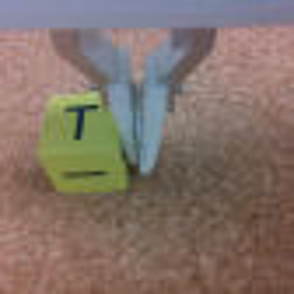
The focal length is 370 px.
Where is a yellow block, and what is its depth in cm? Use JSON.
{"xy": [78, 152], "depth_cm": 15.8}
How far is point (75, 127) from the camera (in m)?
0.172
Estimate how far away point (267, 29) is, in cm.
25.4
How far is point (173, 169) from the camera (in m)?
0.188
